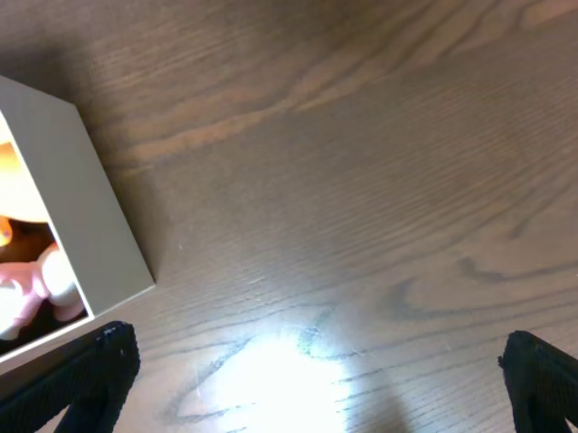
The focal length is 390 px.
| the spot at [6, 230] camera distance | 32.3 cm. |
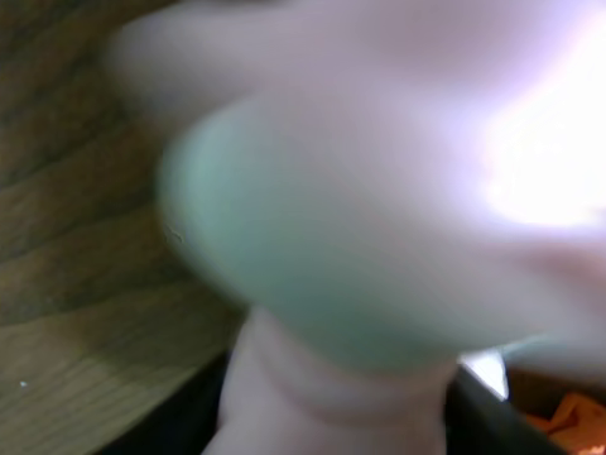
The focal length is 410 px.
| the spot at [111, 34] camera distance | 8.4 cm. |
